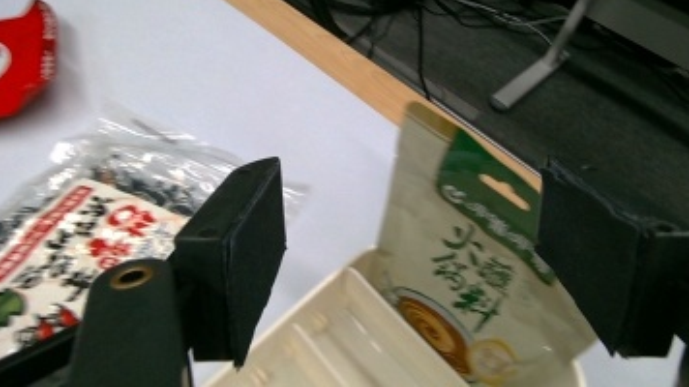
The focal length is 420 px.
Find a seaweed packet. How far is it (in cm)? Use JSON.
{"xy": [459, 273], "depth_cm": 22.8}
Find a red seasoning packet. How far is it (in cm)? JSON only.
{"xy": [8, 43], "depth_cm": 39.7}
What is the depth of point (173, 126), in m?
0.383
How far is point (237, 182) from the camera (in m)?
0.084
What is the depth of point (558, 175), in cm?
9.0
